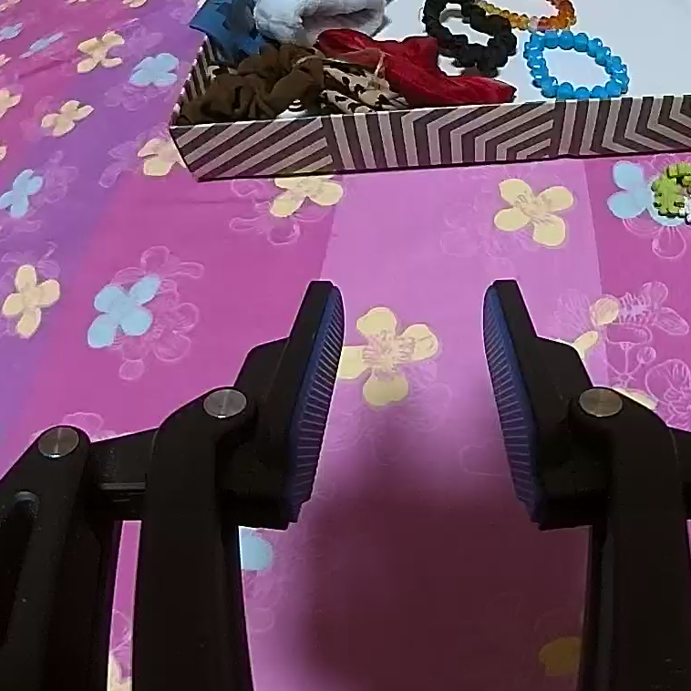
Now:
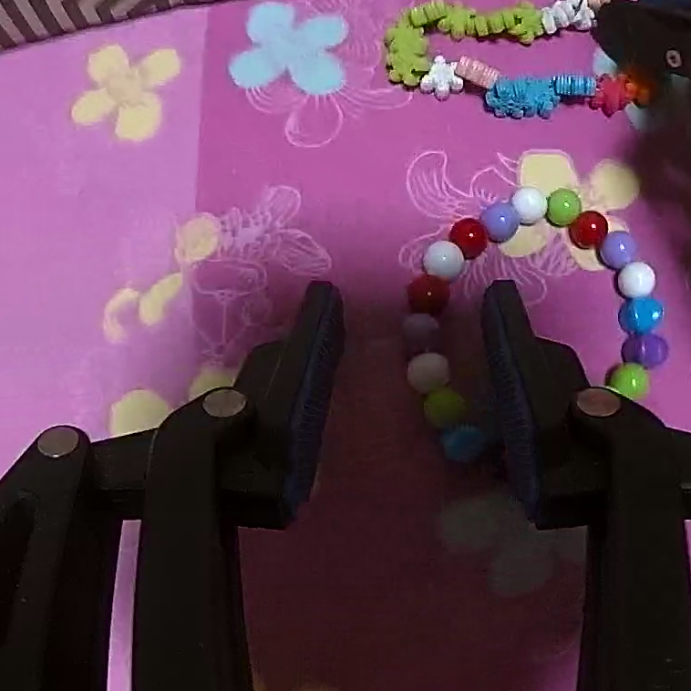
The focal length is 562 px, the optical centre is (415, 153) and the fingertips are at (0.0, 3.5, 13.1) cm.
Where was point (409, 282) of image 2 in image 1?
out of view
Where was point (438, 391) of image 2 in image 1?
out of view
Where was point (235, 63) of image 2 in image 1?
[611, 201]
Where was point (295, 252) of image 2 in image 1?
[668, 321]
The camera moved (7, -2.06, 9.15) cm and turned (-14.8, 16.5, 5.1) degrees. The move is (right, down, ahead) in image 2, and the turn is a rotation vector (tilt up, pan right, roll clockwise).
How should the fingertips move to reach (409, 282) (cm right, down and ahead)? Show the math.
In image 1: out of view, so can't triangulate
Depth ≈ 13.0 cm
Right of the camera = (x − centre x) × depth ÷ focal length = (409 − 415) × 13.0 ÷ 562 = -0.1 cm
Down from the camera = (y − centre y) × depth ÷ focal length = (282 − 153) × 13.0 ÷ 562 = 3.0 cm
Offset = (right, down, depth) − fingertips = (-0.1, 3.0, 13.0) − (0.0, 3.5, 13.1) = (-0.1, -0.5, -0.1) cm
Between the fingers? yes
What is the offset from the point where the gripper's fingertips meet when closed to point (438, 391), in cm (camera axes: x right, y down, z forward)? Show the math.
In image 1: out of view, so can't triangulate
Depth ≈ 11.6 cm
Right of the camera ≈ 0.5 cm
Down from the camera ≈ 5.3 cm
Offset = (right, down, depth) − fingertips = (0.5, 5.3, 11.6) − (0.0, 3.5, 13.1) = (0.5, 1.8, -1.5) cm
Between the fingers? maybe
